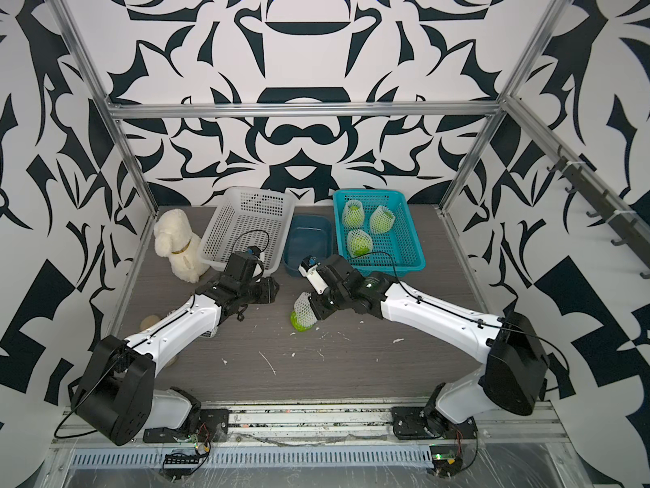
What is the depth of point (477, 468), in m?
0.704
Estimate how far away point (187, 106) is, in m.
0.946
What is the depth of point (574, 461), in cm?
72.4
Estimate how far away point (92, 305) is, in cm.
90.2
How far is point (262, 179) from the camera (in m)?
1.170
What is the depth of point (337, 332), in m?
0.910
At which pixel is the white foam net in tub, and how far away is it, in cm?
(382, 220), 109.7 cm
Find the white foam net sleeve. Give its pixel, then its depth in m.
(353, 214), 1.103 m
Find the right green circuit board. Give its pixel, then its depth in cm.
(445, 461), 71.5 cm
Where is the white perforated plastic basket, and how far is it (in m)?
(259, 219), 1.174 m
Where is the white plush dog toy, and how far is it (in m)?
(173, 239), 0.888 m
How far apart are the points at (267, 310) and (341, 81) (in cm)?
71.7
